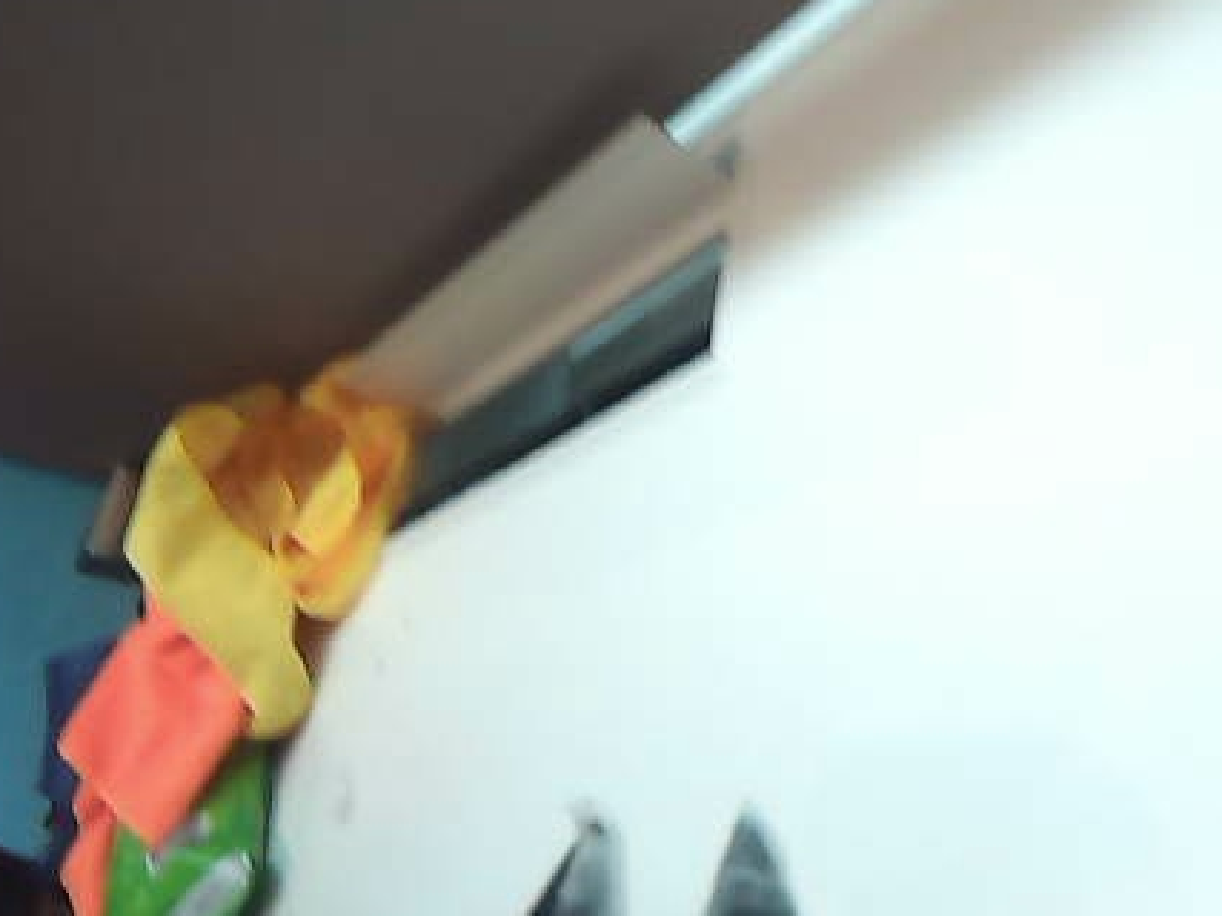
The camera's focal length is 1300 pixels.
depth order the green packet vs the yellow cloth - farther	yellow cloth
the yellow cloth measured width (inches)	5
